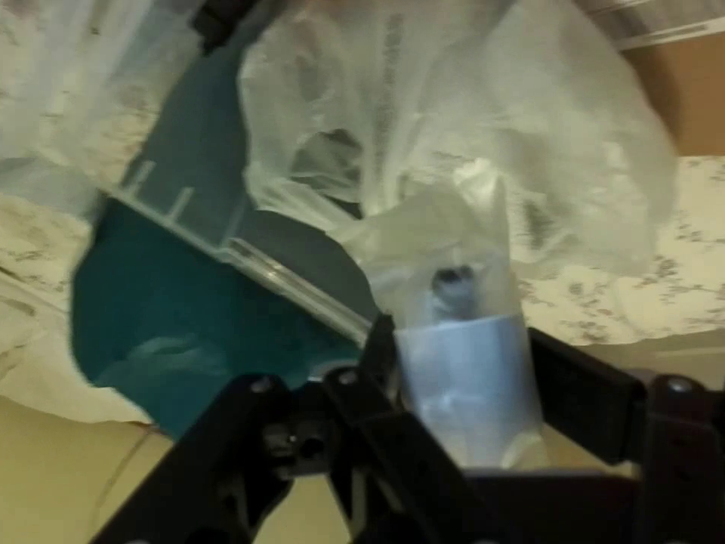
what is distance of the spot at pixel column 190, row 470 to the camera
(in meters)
0.094

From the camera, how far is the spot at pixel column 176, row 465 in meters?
0.095

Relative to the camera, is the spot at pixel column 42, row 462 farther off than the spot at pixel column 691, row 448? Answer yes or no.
Yes

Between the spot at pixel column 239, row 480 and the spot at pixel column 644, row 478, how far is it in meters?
0.069

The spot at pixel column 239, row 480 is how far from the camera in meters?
0.103

